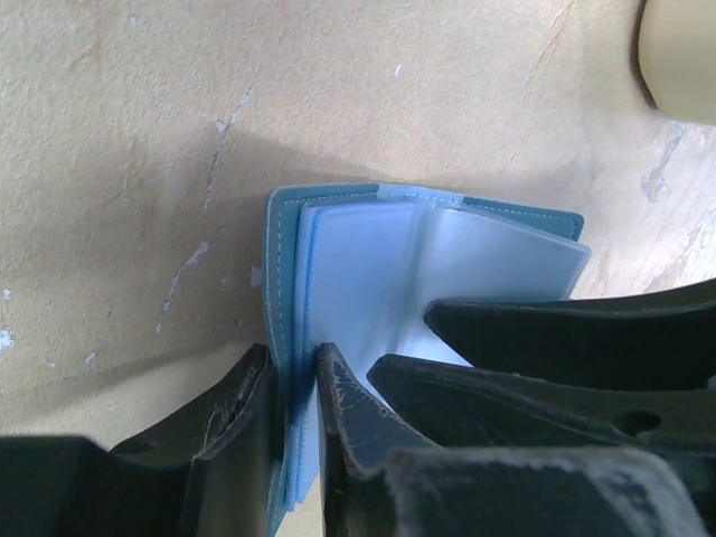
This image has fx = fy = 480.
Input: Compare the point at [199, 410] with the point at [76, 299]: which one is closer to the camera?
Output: The point at [199, 410]
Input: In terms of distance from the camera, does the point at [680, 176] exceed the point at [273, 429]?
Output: Yes
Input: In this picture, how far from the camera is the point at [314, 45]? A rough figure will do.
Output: 137 millimetres
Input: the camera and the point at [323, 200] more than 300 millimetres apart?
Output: No
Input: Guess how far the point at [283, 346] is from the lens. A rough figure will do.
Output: 131 millimetres
